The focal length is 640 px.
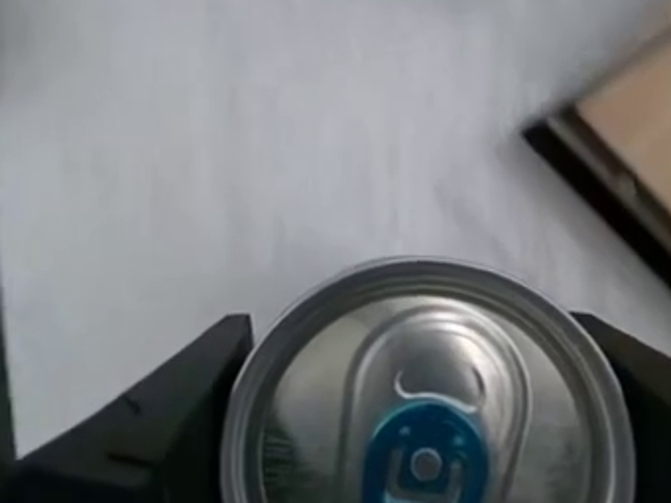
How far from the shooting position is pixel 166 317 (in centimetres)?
25.1

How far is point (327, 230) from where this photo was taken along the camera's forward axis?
0.254m

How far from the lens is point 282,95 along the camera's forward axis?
25.5 cm

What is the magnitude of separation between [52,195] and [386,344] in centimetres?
20.8

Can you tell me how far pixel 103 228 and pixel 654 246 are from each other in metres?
0.215

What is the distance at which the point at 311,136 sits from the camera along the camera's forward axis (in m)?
0.255

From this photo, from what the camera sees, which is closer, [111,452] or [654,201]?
[111,452]

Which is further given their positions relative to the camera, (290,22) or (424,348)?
(290,22)

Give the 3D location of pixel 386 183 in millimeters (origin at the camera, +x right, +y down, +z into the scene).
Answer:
(20, -27, 255)

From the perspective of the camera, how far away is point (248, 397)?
0.271 ft

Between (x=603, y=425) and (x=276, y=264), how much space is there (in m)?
0.184

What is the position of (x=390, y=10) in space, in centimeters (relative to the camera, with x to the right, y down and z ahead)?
(2.2, -9.7, 25.7)

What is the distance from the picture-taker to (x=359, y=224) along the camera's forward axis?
0.254 m

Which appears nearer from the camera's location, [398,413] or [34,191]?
[398,413]

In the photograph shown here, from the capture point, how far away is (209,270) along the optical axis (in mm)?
252

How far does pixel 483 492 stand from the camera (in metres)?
0.076

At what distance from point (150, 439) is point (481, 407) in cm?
4.0
